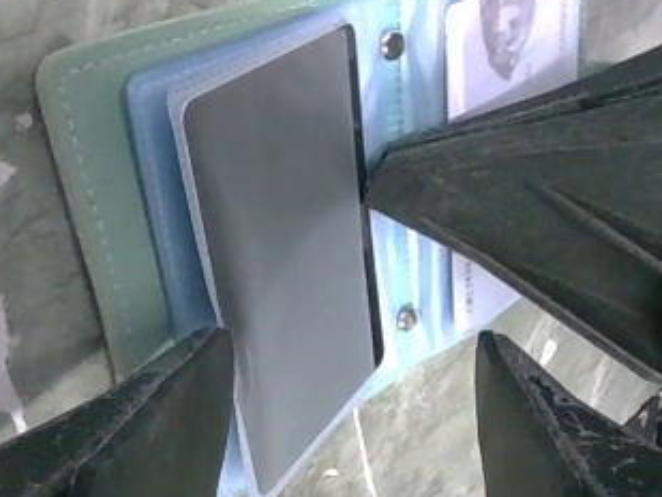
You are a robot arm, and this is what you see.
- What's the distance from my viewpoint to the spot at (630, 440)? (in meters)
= 0.094
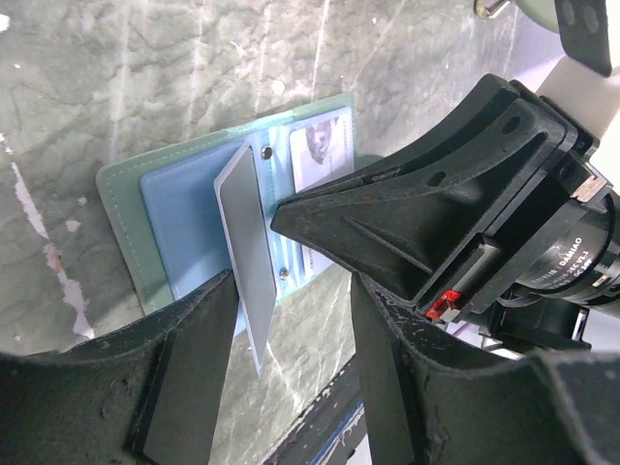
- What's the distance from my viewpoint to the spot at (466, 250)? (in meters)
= 0.162
